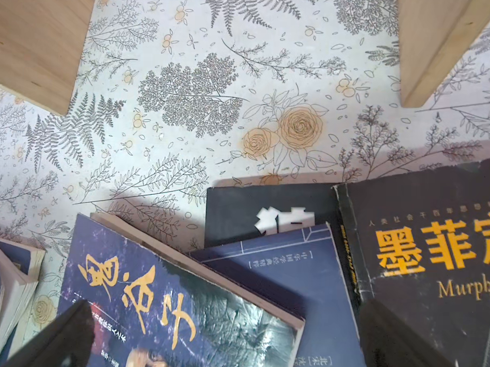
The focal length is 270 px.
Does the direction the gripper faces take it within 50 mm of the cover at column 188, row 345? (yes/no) no
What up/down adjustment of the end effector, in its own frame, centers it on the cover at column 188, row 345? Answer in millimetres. The gripper should go 112 mm down.
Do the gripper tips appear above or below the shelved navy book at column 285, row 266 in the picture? The gripper tips appear below the shelved navy book at column 285, row 266 in the picture.
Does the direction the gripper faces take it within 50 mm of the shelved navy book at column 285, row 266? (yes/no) no
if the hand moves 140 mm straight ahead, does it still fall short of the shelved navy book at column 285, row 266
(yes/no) no
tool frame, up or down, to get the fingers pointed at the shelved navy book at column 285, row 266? You'd move down.
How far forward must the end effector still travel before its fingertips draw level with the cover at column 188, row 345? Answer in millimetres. That'd be 58 mm.
